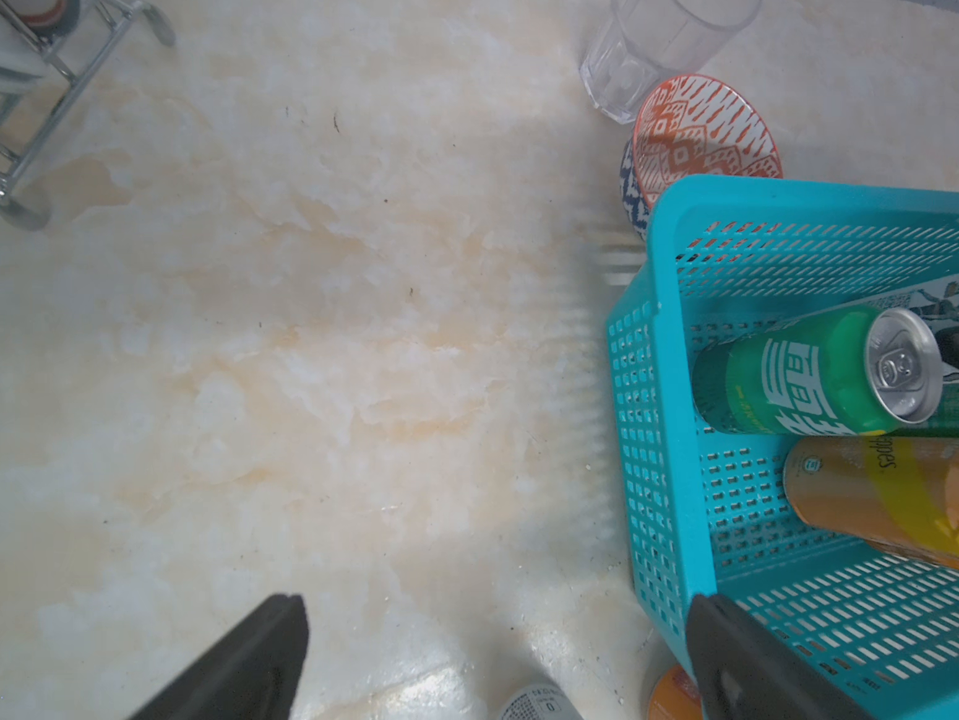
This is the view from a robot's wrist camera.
**Up or down relative to the camera picture to get the arm pointing at the teal basket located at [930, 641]? Tell me briefly.**
It's down.

**Estimate how much forward motion is left before the fingertips draw level with the orange can located at [954, 501]. Tell me briefly.**
Around 10.3 cm to go.

**Left or right of the gripper: the patterned bowl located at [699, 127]? Tell me briefly.**
Right, as far as I can tell.

**Where does the orange can located at [954, 501] sit, left or right, with respect to the gripper? Tell me briefly.**
The orange can located at [954, 501]? right.

**Is the teal basket found on the right side of the jaws from the camera's view? Answer yes or no.**
yes

**Give the depth of the patterned bowl relative to the camera. Tell me briefly.**
The camera is 28.3 cm from the patterned bowl.

**5 cm forward along the gripper axis — would that still leave it short of the teal basket? Answer yes or no.**
yes

